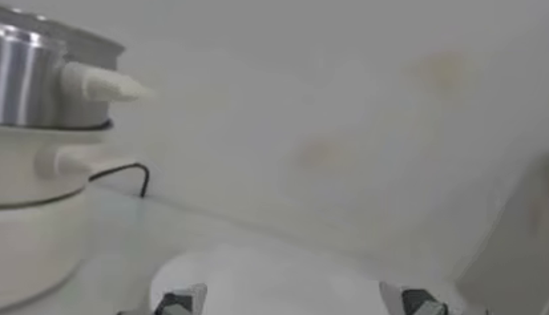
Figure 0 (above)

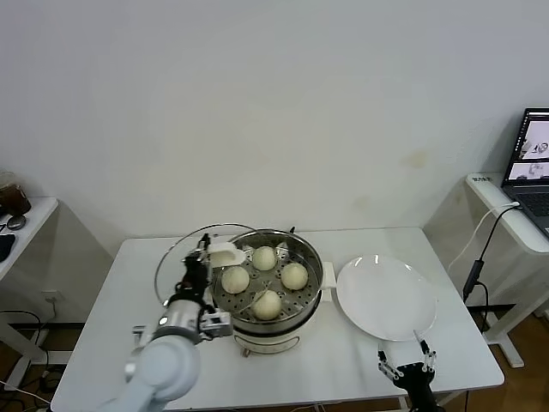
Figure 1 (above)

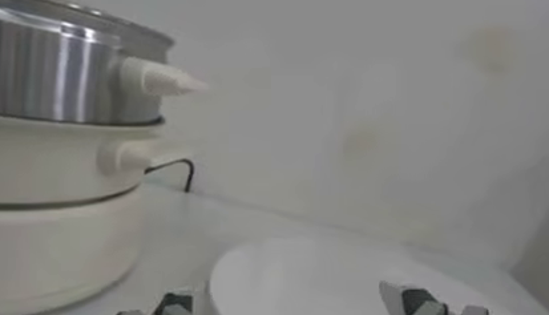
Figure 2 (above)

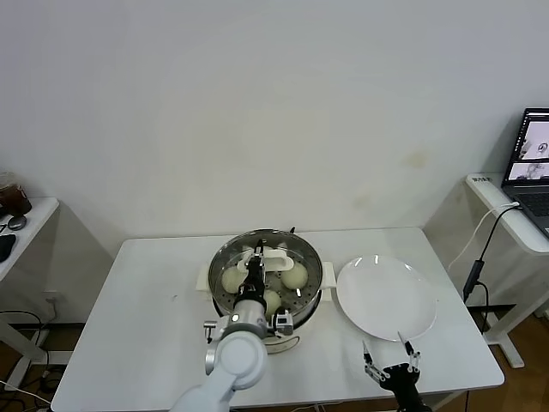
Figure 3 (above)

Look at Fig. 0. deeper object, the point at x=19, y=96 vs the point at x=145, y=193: The point at x=145, y=193.
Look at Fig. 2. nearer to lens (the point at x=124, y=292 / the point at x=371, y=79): The point at x=124, y=292.
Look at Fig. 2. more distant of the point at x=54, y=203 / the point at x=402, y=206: The point at x=402, y=206.
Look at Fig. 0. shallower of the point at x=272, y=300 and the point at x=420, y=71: The point at x=272, y=300.
